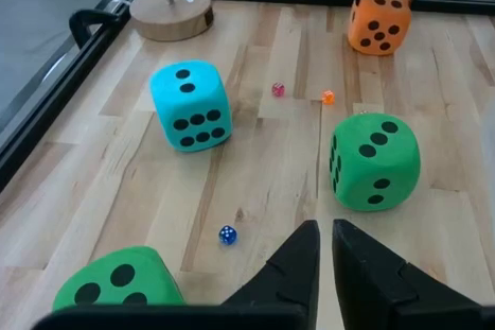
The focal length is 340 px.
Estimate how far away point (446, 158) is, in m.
0.431
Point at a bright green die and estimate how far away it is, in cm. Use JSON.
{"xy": [126, 278], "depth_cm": 24.9}
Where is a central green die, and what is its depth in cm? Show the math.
Position in the image: (373, 142)
Opposite edges: (375, 114), (375, 210)
Span in the image = 210 - 114 = 96 px
Real span ≈ 10.2 cm
Distance from the camera = focal length · real span / span in the image = 340 · 10.2 / 96 = 36.1 cm
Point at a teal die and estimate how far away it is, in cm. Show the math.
Position in the image: (188, 88)
Opposite edges: (179, 62), (205, 147)
Span in the image = √((205 - 179)² + (147 - 62)²) = 89 px
Real span ≈ 10.5 cm
Distance from the camera = focal length · real span / span in the image = 340 · 10.5 / 89 = 40.1 cm
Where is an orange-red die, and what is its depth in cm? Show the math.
Position in the image: (381, 14)
Opposite edges: (350, 12), (408, 25)
Span in the image = √((408 - 350)² + (25 - 12)²) = 59 px
Real span ≈ 9.1 cm
Distance from the camera = focal length · real span / span in the image = 340 · 9.1 / 59 = 52.4 cm
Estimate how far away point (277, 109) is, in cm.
48.0
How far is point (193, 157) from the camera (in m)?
0.425
